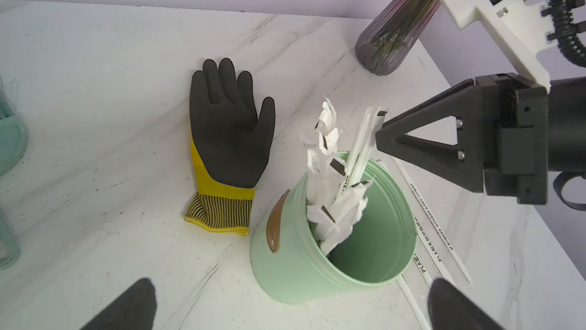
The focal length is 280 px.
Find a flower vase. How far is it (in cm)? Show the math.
Pixel: (386, 41)
Edges: (391, 2), (424, 27)
Span in the image = sqrt((424 - 391)^2 + (27 - 2)^2) = 41 px
Actual span: about 7.5 cm
Distance = focal length * actual span / span in the image = 280 * 7.5 / 41 = 51.2 cm
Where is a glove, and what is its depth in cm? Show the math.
Pixel: (232, 135)
Edges: (226, 231), (234, 69)
Span in the image = sqrt((234 - 226)^2 + (231 - 69)^2) = 162 px
Actual span: about 22.1 cm
Distance = focal length * actual span / span in the image = 280 * 22.1 / 162 = 38.2 cm
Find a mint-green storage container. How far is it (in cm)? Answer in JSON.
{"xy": [295, 273], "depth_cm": 23.5}
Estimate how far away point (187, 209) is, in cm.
32.2
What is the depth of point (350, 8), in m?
0.669
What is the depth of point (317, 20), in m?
0.612
